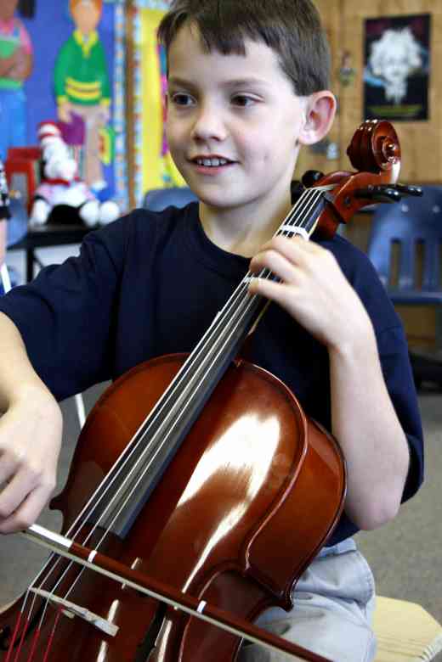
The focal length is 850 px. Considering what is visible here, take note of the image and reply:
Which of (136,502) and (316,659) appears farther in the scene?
(136,502)

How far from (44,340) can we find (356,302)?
338 mm

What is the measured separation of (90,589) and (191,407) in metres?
0.17

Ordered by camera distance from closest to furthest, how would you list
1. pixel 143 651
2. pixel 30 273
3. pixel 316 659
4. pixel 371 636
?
pixel 316 659 → pixel 143 651 → pixel 371 636 → pixel 30 273

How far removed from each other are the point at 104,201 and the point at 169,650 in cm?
297

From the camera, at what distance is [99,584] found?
0.63 m

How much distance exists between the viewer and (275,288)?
0.70 metres

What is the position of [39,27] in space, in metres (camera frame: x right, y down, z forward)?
(-0.66, -1.10, 3.08)

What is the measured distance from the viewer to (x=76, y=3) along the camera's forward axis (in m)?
3.23

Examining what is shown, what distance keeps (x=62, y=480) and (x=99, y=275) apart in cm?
121

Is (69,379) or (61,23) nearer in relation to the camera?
(69,379)

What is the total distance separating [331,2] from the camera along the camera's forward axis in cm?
407

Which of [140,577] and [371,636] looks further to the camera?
[371,636]

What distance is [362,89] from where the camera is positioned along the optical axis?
4.08 metres

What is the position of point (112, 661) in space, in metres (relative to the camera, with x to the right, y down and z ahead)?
(-0.08, 0.23, 0.60)

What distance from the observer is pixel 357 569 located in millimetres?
862

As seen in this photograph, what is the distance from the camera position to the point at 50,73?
3.13 m

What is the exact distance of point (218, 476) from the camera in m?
0.69

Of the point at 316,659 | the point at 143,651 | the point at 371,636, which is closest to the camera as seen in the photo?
the point at 316,659

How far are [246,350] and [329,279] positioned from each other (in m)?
0.16

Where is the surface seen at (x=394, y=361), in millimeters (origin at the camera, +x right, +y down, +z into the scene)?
(162, 28, 789)

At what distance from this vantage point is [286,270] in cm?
69

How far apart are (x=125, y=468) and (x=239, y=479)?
3.8 inches
